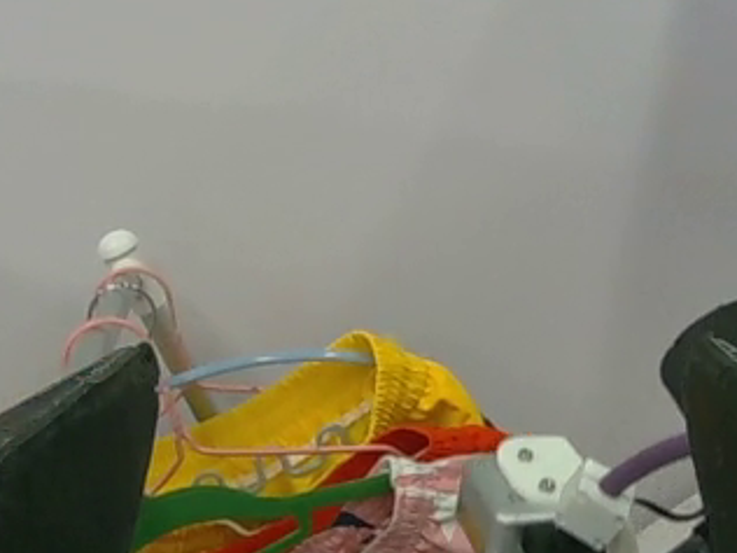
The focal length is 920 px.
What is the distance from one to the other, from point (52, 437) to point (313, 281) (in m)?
0.721

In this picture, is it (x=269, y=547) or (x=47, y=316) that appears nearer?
(x=269, y=547)

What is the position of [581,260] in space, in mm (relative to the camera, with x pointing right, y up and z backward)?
(219, 17, -925)

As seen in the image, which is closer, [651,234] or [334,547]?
[334,547]

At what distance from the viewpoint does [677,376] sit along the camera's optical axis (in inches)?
12.81

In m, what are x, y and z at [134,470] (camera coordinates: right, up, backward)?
(-0.035, -0.029, -0.141)

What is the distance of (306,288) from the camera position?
0.832 metres

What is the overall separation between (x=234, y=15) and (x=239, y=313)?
0.255 metres

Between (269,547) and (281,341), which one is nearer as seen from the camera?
(269,547)

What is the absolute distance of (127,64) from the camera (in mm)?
741

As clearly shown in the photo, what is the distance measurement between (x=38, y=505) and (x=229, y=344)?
2.351ft

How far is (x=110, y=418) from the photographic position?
0.130 m

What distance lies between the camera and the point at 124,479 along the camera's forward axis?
13.6cm

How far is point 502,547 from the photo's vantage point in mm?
294

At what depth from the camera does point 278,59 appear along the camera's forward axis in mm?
781

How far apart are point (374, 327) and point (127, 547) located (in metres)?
0.724

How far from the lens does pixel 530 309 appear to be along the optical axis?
3.005ft

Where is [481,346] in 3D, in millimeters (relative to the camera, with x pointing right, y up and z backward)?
(113, -69, -905)

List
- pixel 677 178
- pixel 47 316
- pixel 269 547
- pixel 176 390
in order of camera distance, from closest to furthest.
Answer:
pixel 269 547
pixel 176 390
pixel 47 316
pixel 677 178

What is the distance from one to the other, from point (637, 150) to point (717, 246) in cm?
15.6

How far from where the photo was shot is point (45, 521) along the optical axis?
0.359 feet

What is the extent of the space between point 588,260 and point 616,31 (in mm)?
231

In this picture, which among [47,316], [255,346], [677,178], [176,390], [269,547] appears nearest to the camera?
[269,547]
